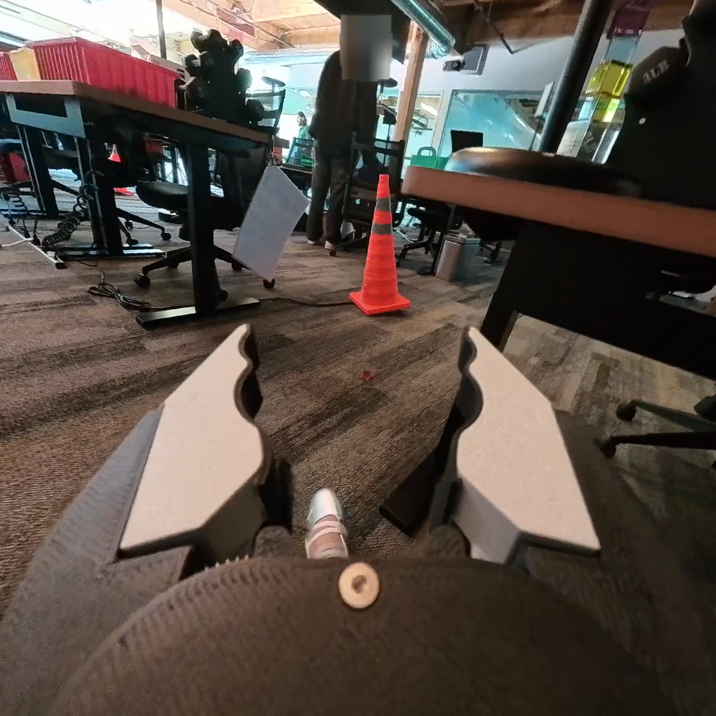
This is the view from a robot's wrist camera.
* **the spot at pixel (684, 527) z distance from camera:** 88.3 centimeters.
